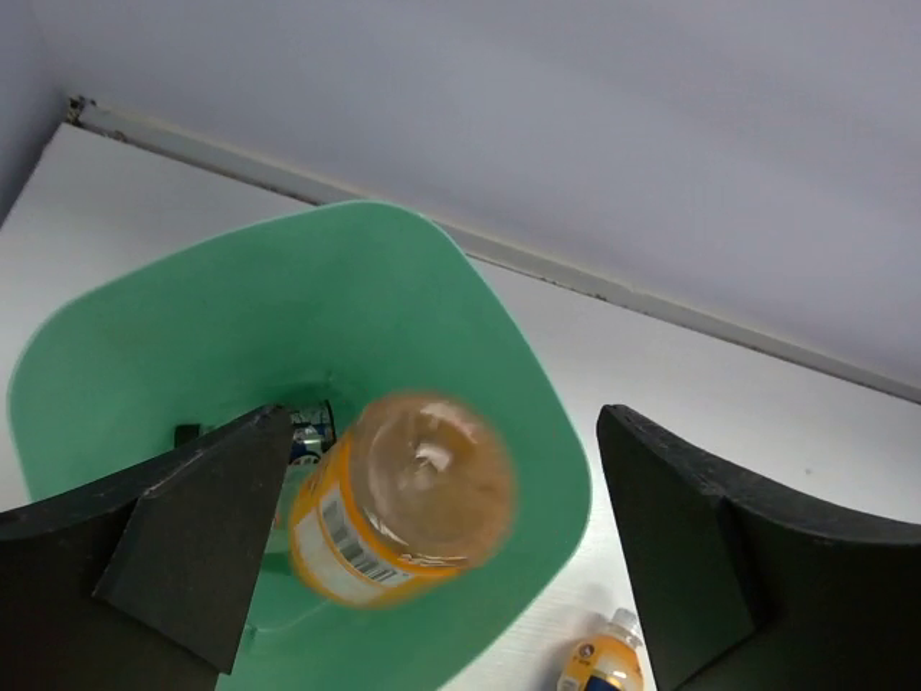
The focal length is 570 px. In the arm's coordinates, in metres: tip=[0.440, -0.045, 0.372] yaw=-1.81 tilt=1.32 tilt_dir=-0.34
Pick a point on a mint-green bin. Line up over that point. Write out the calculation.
Mint-green bin: at (159, 317)
Going straight down, the gripper lands at: (306, 540)
Offset right in the picture ≈ -0.099 m
Offset up in the picture ≈ 0.079 m
Picture right, in the arm's axes = (cos(yaw), sin(yaw)) = (cos(-1.81), sin(-1.81)) = (-0.237, -0.972)
Picture up, in the arm's axes = (-sin(yaw), cos(yaw)) = (0.972, -0.237)
Move = offset right × picture right + offset up × picture up = -0.099 × (-0.237, -0.972) + 0.079 × (0.972, -0.237) = (0.100, 0.078) m
Goal = tip + move = (0.440, -0.045) + (0.100, 0.078) = (0.540, 0.033) m
Distance to move = √(0.100² + 0.078²) = 0.127 m
Lined up to begin with (within 0.02 m)? 0.127 ≥ 0.02, so no
